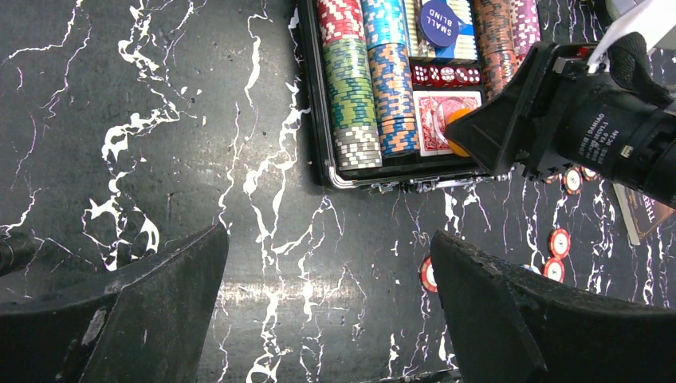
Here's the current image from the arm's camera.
Relative to the end effector, the red chip near (x=560, y=237) falls on the right.
With the gripper as reference, the yellow disc sits to the right.
With the gripper as reference, the red dice near (x=421, y=73) sits to the right.
The along-axis distance from the fingertips to the red dice near (x=421, y=73) works out to 227 mm.
The axial distance from the jaws to the yellow disc is 172 mm.
